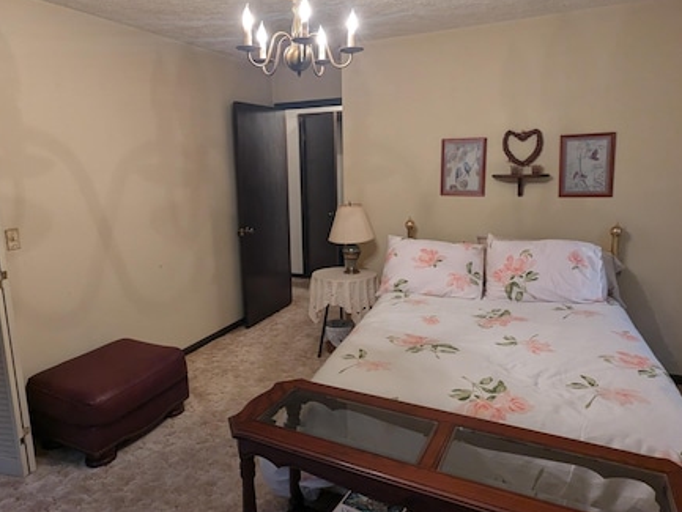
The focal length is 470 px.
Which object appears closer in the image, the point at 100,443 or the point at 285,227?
the point at 100,443

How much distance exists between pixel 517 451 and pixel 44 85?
283cm

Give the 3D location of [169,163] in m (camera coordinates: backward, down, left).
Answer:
(-3.36, -0.68, 1.26)

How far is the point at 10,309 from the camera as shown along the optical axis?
217 centimetres

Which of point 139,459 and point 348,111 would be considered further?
point 348,111

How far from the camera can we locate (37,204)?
2.48m

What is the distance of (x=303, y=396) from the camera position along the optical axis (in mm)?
1805

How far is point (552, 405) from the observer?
5.82ft

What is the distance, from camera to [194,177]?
360 cm

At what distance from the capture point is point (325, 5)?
266 centimetres

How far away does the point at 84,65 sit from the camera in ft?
8.83

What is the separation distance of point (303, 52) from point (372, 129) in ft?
6.74

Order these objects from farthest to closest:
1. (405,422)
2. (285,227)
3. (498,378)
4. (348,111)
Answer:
(285,227)
(348,111)
(498,378)
(405,422)

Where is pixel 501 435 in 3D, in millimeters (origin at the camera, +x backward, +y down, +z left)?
(-1537, 558, -497)

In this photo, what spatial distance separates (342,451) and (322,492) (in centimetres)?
60

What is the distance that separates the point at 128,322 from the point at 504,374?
2396 mm

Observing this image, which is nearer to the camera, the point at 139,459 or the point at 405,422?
the point at 405,422

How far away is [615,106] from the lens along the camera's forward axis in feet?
10.1

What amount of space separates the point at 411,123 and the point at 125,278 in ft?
7.67

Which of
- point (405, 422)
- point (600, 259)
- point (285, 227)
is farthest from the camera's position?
point (285, 227)

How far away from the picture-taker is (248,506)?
63.2 inches

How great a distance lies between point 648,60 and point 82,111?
345 centimetres

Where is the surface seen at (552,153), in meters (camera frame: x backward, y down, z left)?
(-3.26, -0.70, -1.42)
